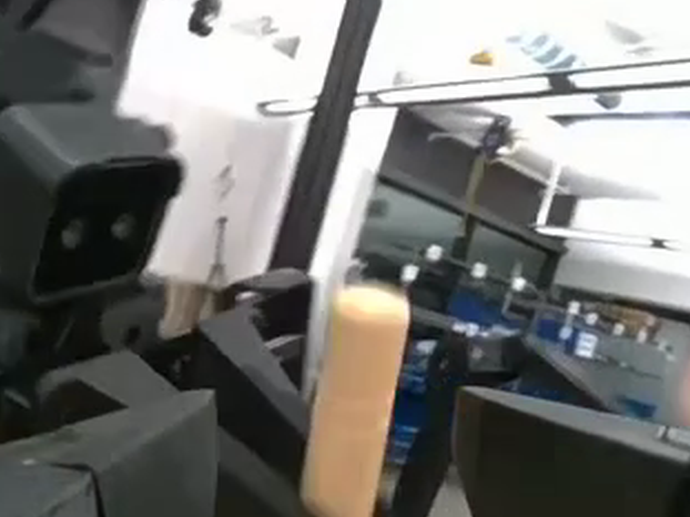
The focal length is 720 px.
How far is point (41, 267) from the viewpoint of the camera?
7.16 inches

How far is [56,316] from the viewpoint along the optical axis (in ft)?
0.633

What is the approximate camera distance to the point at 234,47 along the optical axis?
5000 mm

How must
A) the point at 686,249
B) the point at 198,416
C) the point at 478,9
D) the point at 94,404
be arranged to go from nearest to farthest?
the point at 198,416, the point at 94,404, the point at 478,9, the point at 686,249

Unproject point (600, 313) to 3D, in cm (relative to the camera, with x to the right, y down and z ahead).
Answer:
(188.6, 42.5, 556.9)

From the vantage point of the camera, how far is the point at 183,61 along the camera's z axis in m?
4.914

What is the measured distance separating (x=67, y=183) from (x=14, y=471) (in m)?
0.124

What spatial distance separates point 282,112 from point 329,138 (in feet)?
14.457

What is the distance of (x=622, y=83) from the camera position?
113.16 inches

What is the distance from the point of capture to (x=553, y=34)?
3.769 meters

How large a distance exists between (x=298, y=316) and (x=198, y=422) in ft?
0.604

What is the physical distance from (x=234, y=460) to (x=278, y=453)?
30mm

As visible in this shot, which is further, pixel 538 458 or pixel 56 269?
pixel 56 269

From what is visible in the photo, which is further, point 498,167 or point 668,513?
point 498,167

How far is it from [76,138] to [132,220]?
3.0cm

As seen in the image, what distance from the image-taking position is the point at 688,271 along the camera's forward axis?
17.447ft

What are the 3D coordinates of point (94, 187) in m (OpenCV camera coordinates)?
(-0.065, -0.018, 0.182)

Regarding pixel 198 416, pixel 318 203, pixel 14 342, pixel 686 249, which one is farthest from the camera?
pixel 686 249

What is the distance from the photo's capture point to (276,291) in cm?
26.5

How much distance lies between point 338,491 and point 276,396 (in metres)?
0.046

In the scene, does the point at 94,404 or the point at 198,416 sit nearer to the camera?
the point at 198,416

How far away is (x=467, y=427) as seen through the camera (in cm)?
10.3

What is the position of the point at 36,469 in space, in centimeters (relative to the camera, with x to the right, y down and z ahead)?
(-2.8, 1.9, 6.3)
